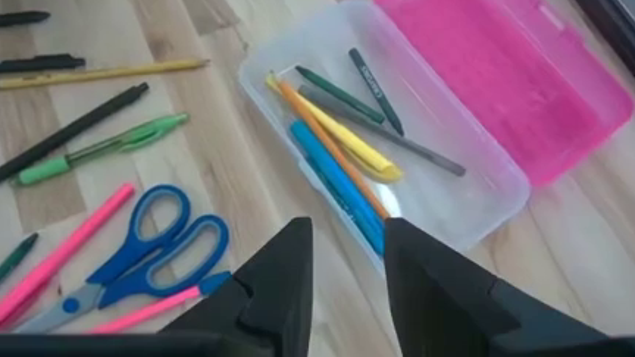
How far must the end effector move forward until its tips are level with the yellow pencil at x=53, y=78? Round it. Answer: around 11 in
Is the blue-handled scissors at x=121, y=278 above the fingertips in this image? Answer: no
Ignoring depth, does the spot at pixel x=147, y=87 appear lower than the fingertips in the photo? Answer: no
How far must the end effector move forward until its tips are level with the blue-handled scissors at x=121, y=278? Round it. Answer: around 7 in
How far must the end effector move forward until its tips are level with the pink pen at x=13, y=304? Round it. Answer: around 7 in
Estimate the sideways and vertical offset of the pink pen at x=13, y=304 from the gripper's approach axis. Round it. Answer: 8 in to the left and 6 in down
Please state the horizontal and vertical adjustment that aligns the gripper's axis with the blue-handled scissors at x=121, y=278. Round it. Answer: 6 in to the left and 6 in down
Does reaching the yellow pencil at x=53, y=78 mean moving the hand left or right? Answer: left
